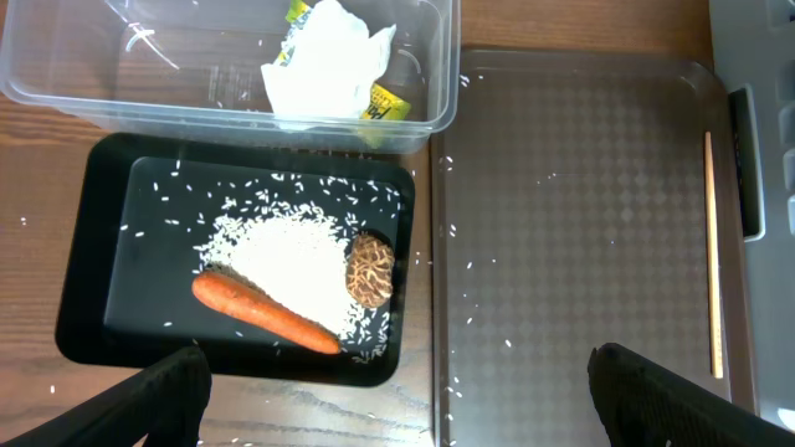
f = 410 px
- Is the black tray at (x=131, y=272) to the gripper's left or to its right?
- Left.
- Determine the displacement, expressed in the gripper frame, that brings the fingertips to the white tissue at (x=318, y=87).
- Left by 2.7 inches, up by 1.0 inches, forward by 11.3 inches.
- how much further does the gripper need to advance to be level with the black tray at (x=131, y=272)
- 9.0 inches.
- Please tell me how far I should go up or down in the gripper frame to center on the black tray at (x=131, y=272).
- Down by 4.9 inches.
